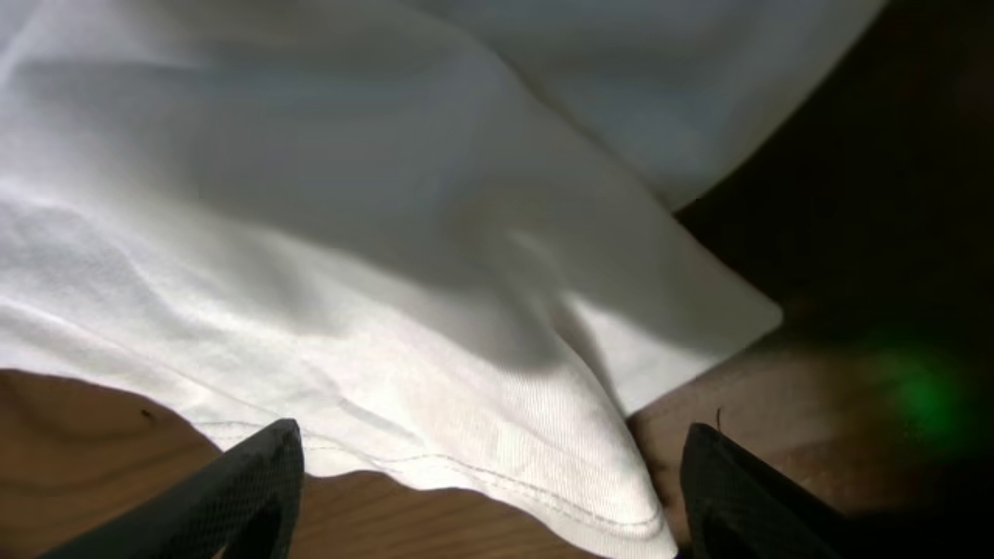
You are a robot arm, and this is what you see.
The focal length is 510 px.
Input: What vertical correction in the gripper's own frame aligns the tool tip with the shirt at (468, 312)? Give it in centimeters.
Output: Up: 2.4 cm
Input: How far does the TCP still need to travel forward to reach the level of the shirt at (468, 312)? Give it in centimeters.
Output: Approximately 1.6 cm
